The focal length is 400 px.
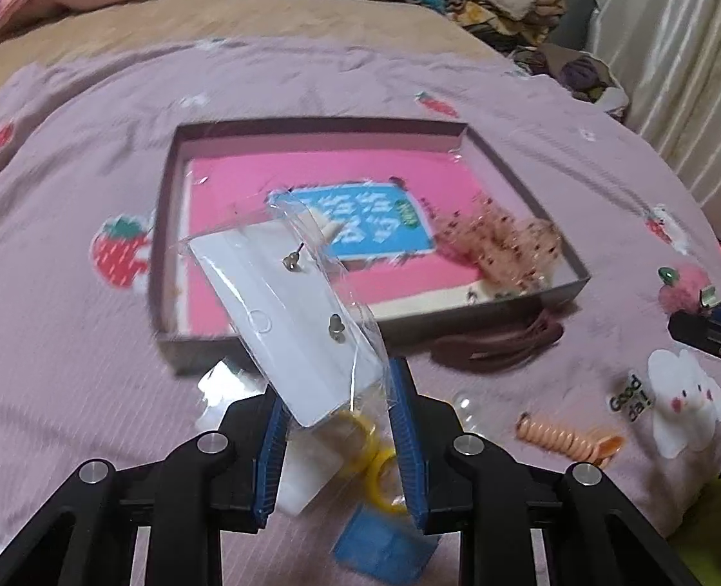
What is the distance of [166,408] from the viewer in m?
0.19

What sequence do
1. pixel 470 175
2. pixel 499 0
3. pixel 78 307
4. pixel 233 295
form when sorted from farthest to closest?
pixel 499 0, pixel 470 175, pixel 78 307, pixel 233 295

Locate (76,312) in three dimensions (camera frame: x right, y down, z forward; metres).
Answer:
(-0.185, 0.015, 0.213)

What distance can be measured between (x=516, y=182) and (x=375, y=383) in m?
0.30

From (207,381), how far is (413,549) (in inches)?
5.24

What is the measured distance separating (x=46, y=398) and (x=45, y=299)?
0.08 m

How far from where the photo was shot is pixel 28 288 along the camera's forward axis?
8.31 inches

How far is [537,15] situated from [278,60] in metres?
1.59

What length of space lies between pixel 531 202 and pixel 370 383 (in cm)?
28.7

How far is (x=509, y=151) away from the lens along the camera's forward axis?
43.5cm

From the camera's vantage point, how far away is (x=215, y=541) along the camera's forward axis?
5.8cm

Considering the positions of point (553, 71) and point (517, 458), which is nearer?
point (517, 458)

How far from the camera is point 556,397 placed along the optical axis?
24.7 cm

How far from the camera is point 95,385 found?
18.9 centimetres

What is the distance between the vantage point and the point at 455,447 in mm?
78

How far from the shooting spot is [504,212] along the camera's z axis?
1.029 feet

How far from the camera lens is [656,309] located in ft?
1.04

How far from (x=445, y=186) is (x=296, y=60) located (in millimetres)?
320

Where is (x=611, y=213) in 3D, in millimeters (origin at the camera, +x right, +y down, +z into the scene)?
(306, -93, 407)

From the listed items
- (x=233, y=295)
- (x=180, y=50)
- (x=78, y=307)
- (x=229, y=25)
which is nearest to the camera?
(x=233, y=295)

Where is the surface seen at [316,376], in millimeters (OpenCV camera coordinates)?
(-12, 23, 107)

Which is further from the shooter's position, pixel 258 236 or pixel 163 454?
pixel 163 454

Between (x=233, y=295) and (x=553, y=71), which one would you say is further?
(x=553, y=71)
